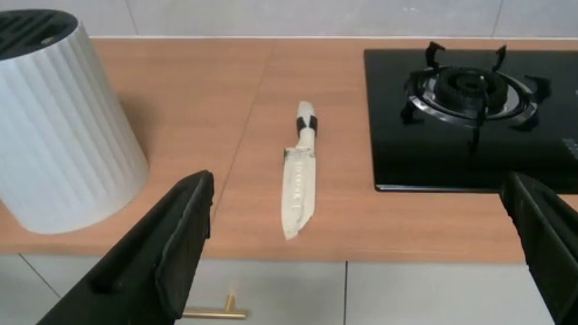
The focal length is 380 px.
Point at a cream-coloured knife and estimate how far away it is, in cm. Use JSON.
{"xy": [298, 181], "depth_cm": 47.1}
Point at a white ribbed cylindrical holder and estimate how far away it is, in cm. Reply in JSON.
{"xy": [47, 115], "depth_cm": 35.6}
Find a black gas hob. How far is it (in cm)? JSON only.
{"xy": [520, 115], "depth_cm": 59.3}
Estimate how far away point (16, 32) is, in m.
0.365
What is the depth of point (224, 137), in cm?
56.4
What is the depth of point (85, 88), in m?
0.386
